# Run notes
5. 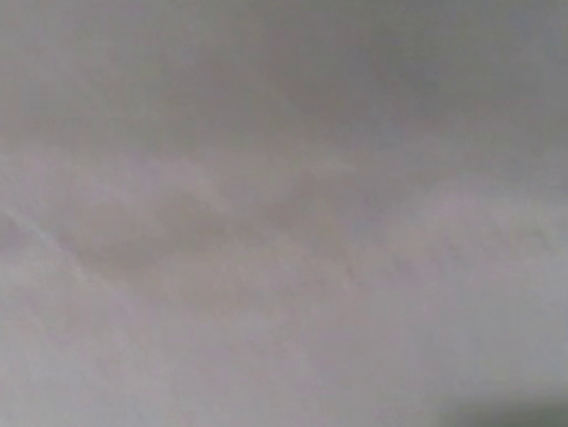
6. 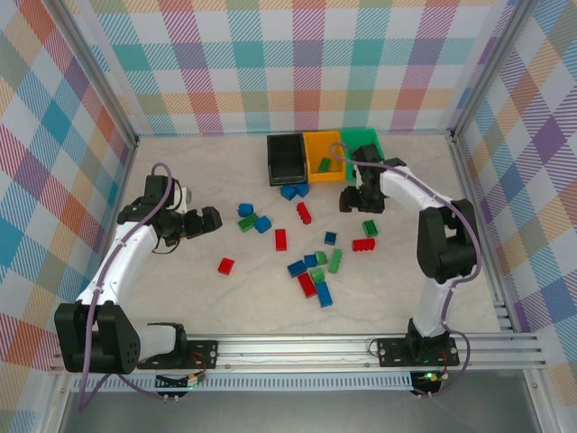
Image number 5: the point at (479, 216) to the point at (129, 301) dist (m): 0.06
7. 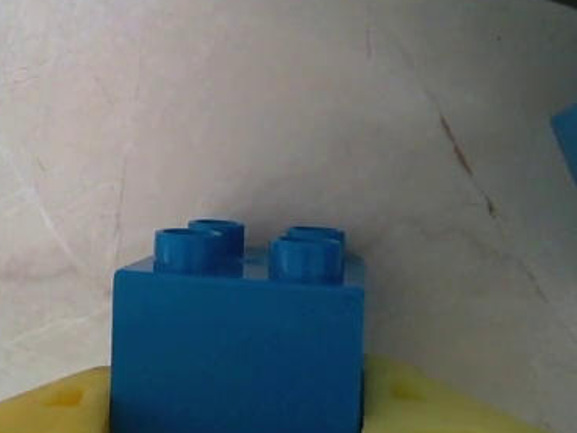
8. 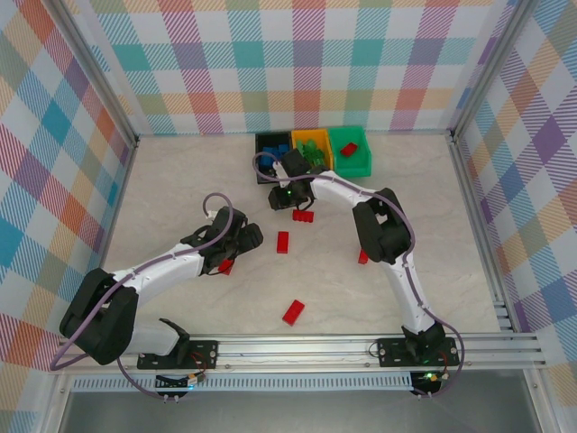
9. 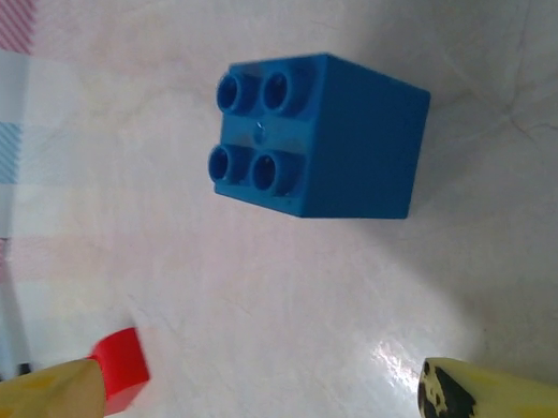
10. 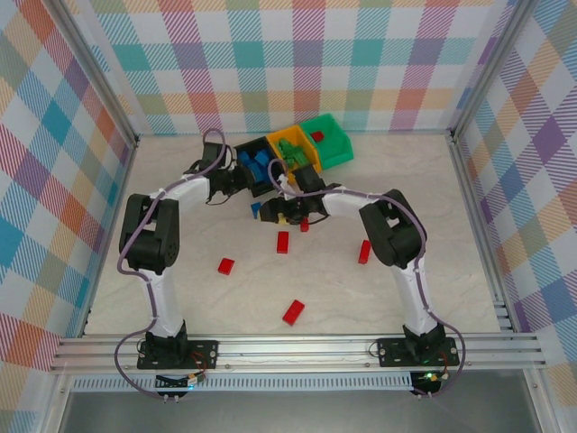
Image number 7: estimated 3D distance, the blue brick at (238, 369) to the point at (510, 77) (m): 0.06
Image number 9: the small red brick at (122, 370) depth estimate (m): 0.22
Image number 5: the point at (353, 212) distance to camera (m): 0.14
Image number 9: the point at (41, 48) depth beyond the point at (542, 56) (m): 0.31
